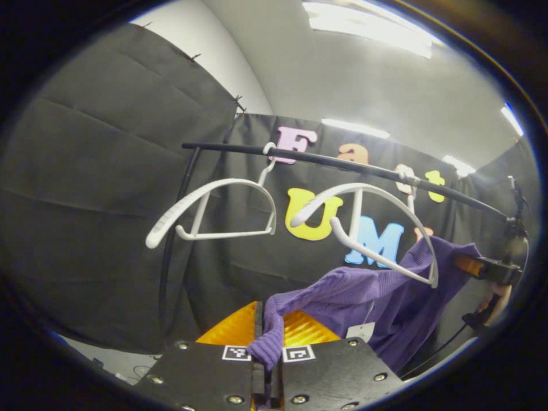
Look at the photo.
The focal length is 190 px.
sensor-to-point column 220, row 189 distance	106 cm
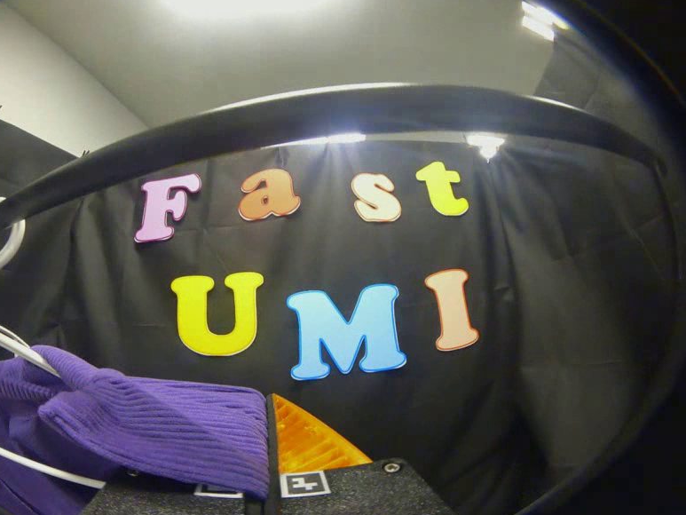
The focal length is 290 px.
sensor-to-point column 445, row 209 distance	105 cm
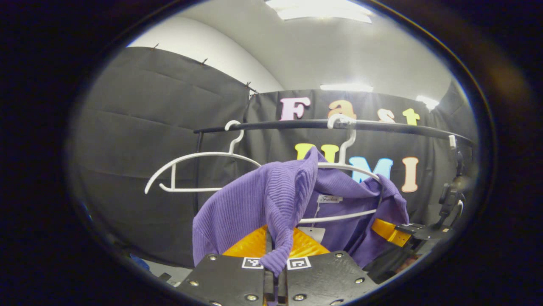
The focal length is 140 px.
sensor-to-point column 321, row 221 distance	19 cm
